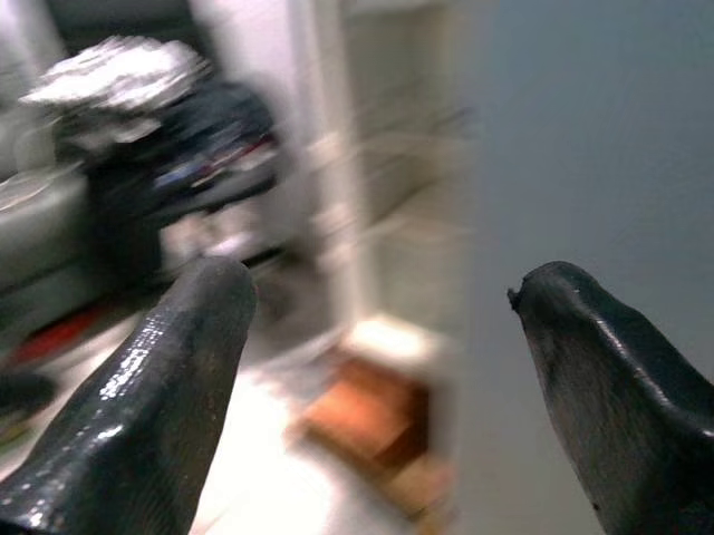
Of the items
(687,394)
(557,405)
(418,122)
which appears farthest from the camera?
(418,122)

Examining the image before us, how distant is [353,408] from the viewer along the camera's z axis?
91.1 centimetres

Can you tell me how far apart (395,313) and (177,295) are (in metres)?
0.844

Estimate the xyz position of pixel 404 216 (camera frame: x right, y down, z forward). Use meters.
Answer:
(0.087, -0.082, 0.831)

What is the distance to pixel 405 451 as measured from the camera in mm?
867

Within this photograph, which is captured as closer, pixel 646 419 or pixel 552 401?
pixel 646 419

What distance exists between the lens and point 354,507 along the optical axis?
0.833m

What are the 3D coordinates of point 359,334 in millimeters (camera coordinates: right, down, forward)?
(5, 144, 884)

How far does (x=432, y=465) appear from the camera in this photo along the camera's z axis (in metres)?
0.856

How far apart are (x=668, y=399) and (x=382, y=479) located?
2.906 feet

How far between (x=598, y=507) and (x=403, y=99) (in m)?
0.840

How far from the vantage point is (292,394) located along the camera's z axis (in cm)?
106.9

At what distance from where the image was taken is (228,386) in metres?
0.084

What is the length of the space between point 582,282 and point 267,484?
36.80 inches

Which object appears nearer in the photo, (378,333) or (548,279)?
(548,279)

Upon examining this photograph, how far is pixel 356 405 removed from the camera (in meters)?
0.917

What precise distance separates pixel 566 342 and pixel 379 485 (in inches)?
34.39

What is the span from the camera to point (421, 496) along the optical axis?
812 mm

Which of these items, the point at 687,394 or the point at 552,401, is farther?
the point at 552,401

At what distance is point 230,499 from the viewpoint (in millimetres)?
866

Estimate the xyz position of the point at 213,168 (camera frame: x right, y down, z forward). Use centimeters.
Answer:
(-34.5, -22.3, 108.4)

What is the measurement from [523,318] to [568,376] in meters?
0.018

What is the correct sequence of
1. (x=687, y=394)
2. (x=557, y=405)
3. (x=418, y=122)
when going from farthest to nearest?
(x=418, y=122) > (x=557, y=405) > (x=687, y=394)
